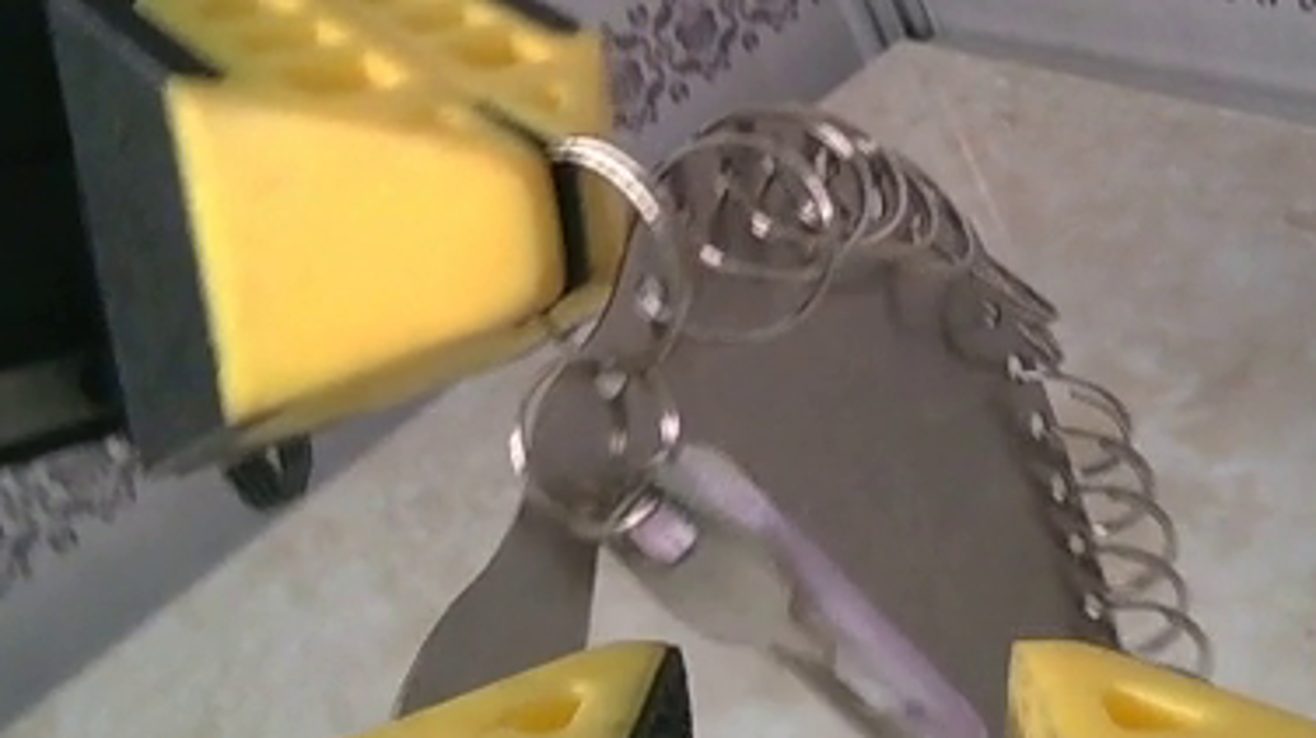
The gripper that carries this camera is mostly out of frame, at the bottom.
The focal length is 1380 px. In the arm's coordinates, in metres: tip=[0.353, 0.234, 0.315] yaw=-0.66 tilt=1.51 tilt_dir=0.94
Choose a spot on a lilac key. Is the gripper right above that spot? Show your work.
Lilac key: at (785, 568)
Going straight down, the gripper lands: below the picture
Error right in the picture: about -0.014 m
Error up in the picture: about 0.037 m
Picture right, in the arm's axes = (cos(yaw), sin(yaw)) = (cos(-0.66), sin(-0.66)) = (0.790, -0.613)
Picture up, in the arm's axes = (-sin(yaw), cos(yaw)) = (0.613, 0.790)
Move = error right * picture right + error up * picture up = -0.014 * (0.790, -0.613) + 0.037 * (0.613, 0.790) = (0.012, 0.038) m
New position = tip + move = (0.353, 0.234) + (0.012, 0.038) = (0.365, 0.272) m
Length of the move = sqrt(0.012^2 + 0.038^2) = 0.040 m
Lined up (within 0.02 m)? 0.040 >= 0.02, so no
